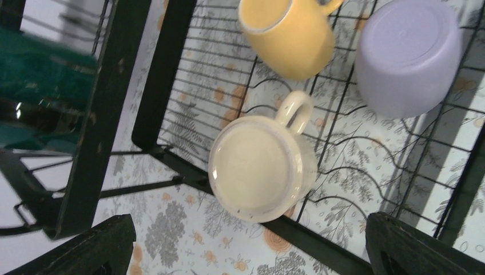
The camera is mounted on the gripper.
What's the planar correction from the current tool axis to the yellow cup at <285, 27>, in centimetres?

It's 3 cm to the right and 7 cm up.

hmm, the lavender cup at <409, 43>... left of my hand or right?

That's right.

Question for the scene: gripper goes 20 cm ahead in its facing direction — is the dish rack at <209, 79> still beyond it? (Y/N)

Y

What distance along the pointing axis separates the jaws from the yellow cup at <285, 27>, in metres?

Close to 0.16 m.

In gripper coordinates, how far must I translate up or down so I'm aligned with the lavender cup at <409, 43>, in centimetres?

The gripper should go 6 cm up.

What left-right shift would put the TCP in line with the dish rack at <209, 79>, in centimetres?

That's 6 cm to the left.

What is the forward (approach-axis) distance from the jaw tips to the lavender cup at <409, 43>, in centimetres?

Something like 10 cm.

